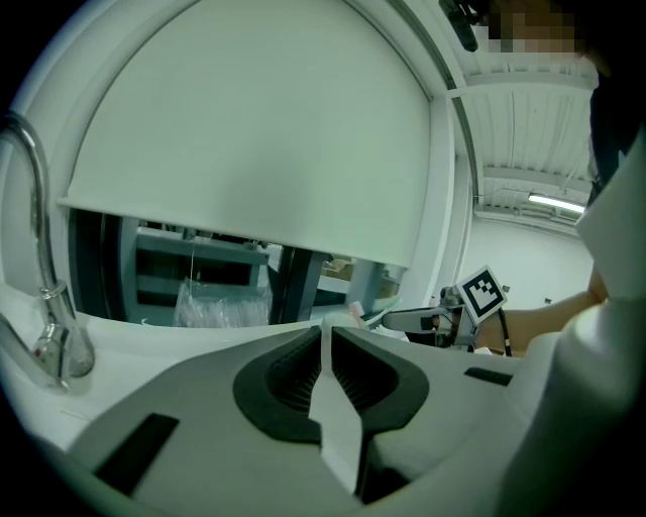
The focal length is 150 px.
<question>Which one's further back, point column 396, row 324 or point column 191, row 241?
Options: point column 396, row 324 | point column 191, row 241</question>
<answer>point column 191, row 241</answer>
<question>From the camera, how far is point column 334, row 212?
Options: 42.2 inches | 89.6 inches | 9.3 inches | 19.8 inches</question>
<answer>19.8 inches</answer>
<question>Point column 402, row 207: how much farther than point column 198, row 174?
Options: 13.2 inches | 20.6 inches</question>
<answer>20.6 inches</answer>
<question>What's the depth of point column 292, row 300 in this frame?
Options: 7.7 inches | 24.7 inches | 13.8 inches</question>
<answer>24.7 inches</answer>
